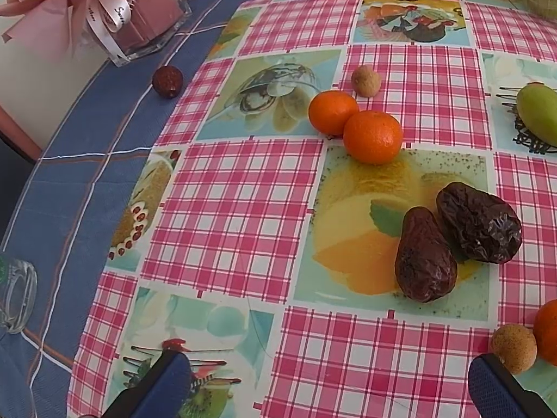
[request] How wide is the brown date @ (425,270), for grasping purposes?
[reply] 1.2 inches.
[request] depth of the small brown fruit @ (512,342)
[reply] 5.6 inches.
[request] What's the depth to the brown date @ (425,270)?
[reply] 6.2 inches.
